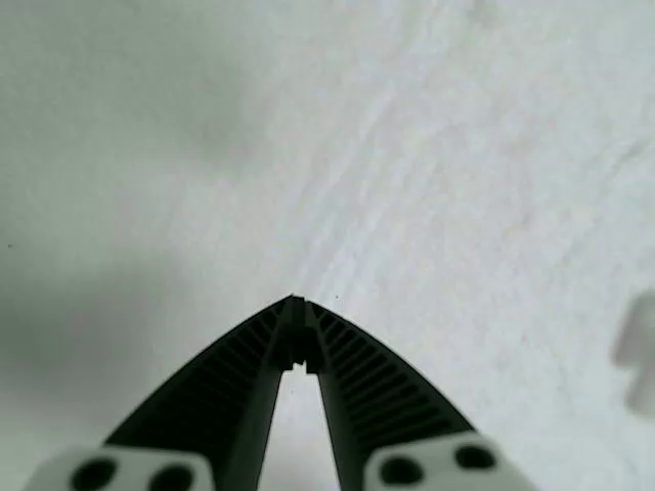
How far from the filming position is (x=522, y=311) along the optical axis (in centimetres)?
18.1

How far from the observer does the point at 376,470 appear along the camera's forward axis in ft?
0.238

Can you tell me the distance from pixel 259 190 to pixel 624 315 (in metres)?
0.149

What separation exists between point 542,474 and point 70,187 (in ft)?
0.738

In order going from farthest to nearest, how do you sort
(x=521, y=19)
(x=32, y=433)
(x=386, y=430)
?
(x=32, y=433) → (x=521, y=19) → (x=386, y=430)

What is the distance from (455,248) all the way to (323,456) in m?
0.106

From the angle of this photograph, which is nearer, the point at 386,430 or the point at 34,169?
the point at 386,430

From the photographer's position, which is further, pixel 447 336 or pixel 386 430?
pixel 447 336

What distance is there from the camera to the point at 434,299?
0.180 meters

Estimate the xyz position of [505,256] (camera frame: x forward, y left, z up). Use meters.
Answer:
(0.175, -0.067, -0.004)

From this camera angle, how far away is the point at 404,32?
15.4 cm

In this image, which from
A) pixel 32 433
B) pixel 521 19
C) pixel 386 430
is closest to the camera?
pixel 386 430

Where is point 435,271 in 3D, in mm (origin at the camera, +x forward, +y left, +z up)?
(177, -41, -10)

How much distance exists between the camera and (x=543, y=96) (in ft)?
0.523

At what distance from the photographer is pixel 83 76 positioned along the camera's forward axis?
15.8 cm

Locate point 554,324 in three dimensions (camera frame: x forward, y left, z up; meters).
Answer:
(0.183, -0.089, -0.031)

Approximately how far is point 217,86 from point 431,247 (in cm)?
9.6

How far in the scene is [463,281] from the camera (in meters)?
0.178

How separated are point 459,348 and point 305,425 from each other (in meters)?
0.072

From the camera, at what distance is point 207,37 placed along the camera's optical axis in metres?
0.155

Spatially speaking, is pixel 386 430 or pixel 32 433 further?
pixel 32 433

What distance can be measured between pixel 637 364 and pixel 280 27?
188 millimetres

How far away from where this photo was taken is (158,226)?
172 millimetres
